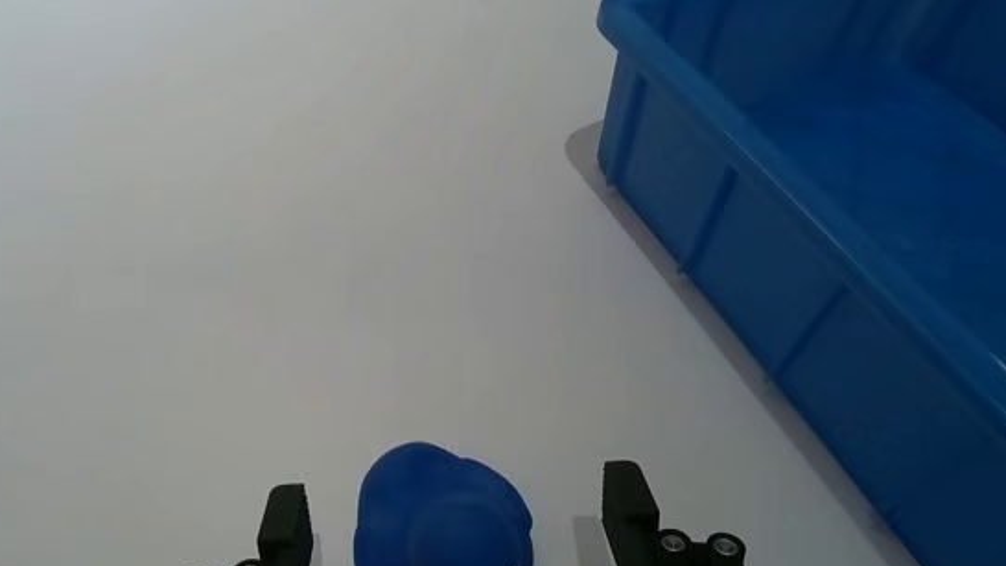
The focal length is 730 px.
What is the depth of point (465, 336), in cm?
24.3
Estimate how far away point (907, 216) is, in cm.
26.7
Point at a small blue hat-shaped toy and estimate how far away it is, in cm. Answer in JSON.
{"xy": [444, 546], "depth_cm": 16.4}
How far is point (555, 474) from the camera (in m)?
0.214
